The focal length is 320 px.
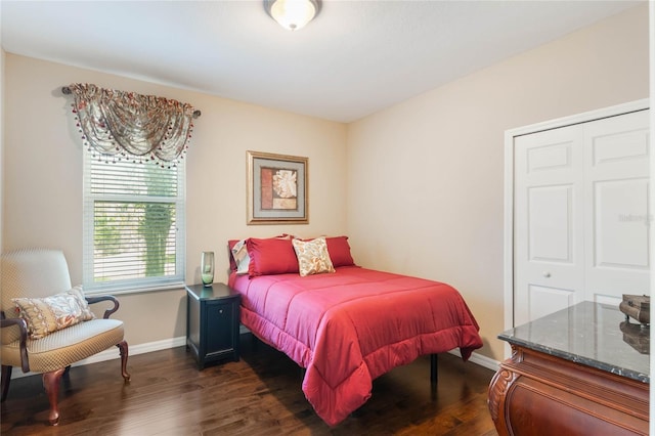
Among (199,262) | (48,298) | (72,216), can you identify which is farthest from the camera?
(199,262)

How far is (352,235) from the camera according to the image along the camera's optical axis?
4410 millimetres

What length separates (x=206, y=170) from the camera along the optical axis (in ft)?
11.3

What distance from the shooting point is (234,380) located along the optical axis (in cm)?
259

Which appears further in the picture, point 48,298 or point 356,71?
point 356,71

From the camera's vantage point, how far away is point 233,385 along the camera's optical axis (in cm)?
251

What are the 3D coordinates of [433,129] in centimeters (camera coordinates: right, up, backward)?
(107, 90, -328)

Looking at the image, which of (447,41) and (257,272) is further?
(257,272)

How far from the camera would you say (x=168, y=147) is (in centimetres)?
313

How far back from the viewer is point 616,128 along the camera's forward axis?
2.12 meters

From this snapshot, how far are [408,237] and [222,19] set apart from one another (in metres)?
2.62

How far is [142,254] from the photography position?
3.15 m

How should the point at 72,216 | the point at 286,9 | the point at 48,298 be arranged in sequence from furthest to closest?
the point at 72,216 > the point at 48,298 > the point at 286,9

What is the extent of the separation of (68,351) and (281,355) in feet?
5.42

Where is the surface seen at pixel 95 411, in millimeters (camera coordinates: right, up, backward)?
(-1524, -1275, -2133)

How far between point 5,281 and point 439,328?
3.15 m

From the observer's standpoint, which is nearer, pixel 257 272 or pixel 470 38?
pixel 470 38

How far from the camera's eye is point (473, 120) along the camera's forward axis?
2932mm

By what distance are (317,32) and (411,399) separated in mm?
2679

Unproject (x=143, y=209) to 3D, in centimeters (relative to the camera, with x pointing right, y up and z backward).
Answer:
(-179, 8, -315)

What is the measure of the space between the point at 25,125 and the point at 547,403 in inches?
150

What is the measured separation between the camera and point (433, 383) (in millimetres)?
2523

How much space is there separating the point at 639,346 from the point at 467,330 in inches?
54.6
